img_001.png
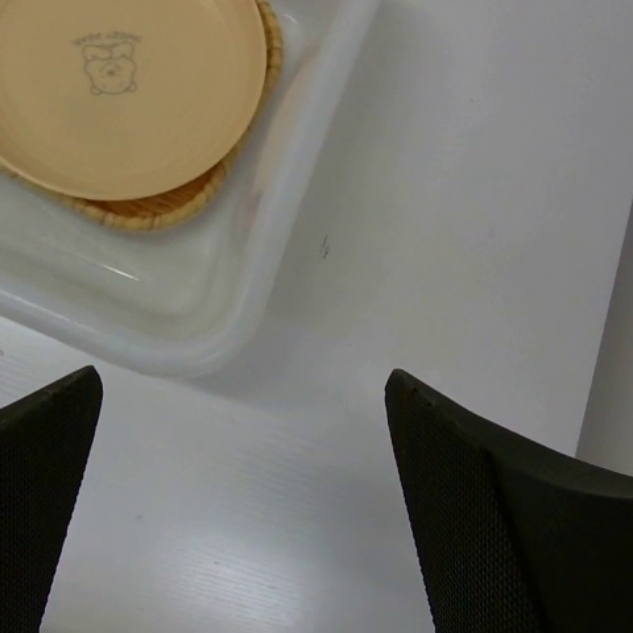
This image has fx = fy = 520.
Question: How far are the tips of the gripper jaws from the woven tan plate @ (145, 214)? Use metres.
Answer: It measures 0.213 metres.

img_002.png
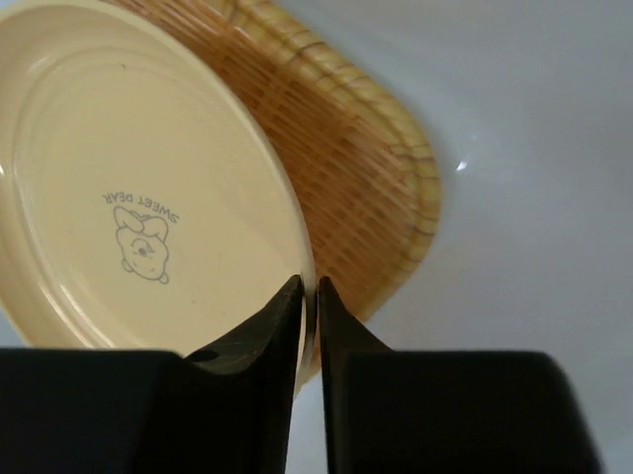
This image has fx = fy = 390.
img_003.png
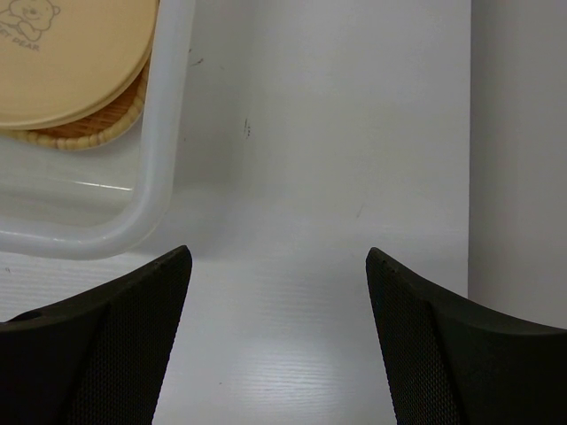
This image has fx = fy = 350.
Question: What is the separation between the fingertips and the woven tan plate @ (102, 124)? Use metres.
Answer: Something like 0.213 metres.

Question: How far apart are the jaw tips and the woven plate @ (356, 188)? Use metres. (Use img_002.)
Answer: approx 0.054 metres

